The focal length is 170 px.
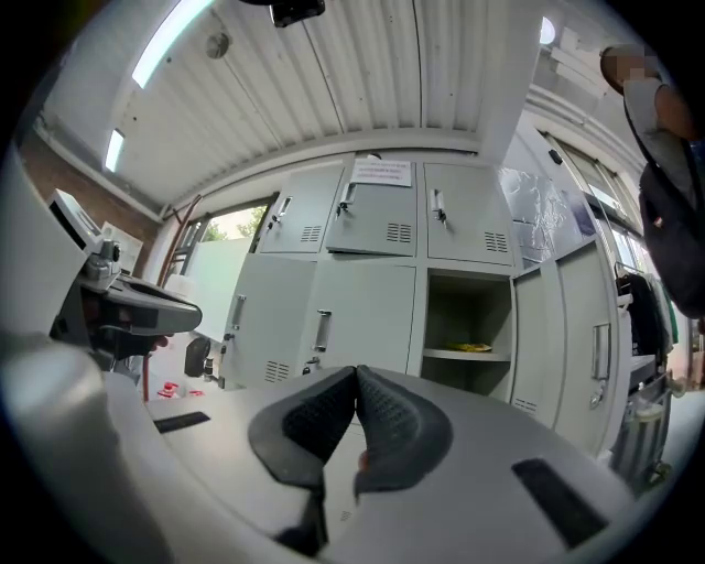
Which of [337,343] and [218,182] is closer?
[337,343]

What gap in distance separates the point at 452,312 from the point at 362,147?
5.244 ft

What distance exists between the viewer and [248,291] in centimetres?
48.1

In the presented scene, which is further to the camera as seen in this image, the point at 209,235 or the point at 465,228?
the point at 209,235

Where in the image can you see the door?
(584, 342)

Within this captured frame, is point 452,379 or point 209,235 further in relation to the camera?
point 209,235

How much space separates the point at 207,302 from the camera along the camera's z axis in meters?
1.791

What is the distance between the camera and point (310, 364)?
39.3 cm

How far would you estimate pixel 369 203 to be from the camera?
0.511 m

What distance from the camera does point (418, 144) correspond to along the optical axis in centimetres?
120.2

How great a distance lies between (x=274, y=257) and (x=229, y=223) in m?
2.465

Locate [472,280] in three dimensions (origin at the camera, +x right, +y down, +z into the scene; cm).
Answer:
(33.8, -1.1, 43.0)

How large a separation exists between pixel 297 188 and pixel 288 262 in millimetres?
387

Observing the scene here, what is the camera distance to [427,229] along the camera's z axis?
1.510 feet

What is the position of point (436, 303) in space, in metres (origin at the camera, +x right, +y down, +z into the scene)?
(0.380, 0.092, 0.741)

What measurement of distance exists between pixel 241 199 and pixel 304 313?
2562 millimetres

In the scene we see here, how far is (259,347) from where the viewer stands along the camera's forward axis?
437 millimetres

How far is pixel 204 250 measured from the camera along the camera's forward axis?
2100mm
